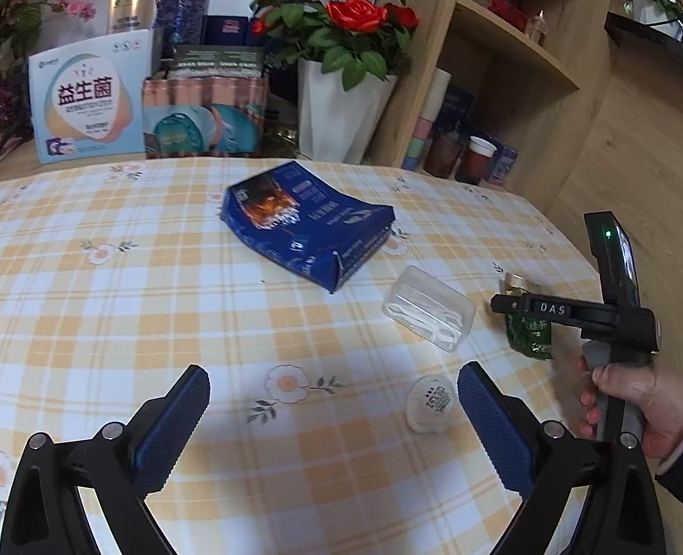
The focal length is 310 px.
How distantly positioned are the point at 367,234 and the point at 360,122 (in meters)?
0.29

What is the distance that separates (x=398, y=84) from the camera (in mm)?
479

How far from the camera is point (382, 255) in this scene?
0.34m

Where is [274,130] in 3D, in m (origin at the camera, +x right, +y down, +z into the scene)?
(-0.142, -0.316, 0.605)

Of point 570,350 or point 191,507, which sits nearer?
point 191,507

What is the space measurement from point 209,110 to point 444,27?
394 mm

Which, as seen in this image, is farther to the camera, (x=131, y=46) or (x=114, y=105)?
(x=114, y=105)

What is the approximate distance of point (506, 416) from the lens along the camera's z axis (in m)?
0.07

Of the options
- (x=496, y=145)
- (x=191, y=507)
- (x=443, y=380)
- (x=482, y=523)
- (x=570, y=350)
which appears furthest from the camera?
(x=496, y=145)

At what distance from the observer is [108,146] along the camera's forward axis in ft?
1.36

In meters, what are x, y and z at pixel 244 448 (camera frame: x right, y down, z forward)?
(-0.058, 0.104, 0.161)

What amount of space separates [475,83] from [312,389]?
97.4 cm

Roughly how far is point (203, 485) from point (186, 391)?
0.327 ft

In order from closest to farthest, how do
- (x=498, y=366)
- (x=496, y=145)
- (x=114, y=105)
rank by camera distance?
(x=498, y=366) < (x=114, y=105) < (x=496, y=145)

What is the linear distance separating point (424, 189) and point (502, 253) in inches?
6.93

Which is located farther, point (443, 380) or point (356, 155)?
point (356, 155)

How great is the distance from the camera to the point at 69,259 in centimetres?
21.6

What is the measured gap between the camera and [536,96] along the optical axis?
593mm

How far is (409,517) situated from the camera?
0.15 meters

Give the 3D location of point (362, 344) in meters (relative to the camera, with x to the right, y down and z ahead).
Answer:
(0.017, 0.053, 0.242)

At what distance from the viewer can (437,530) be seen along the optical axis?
14.3 cm

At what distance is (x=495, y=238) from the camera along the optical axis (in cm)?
44.8

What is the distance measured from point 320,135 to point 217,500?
0.52 metres
